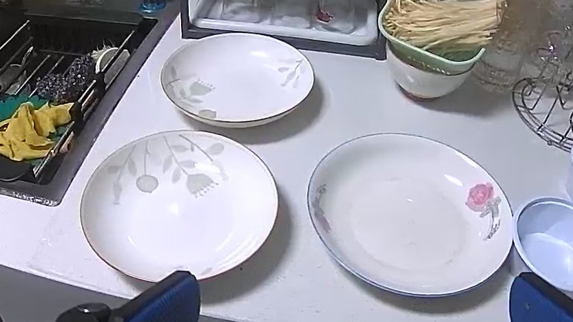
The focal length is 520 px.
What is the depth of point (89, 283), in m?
0.404
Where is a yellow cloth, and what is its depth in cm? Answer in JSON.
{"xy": [18, 137], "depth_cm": 58.5}
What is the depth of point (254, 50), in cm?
65.6
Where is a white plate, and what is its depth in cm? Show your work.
Pixel: (400, 208)
Edges: (310, 215), (512, 215)
Size in pixels = 512 - 310 = 202 px
True size ≈ 19.8 cm
Distance from the camera = focal length · true size / size in pixels = 520 · 19.8 / 202 = 51.0 cm
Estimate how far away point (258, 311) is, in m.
0.419
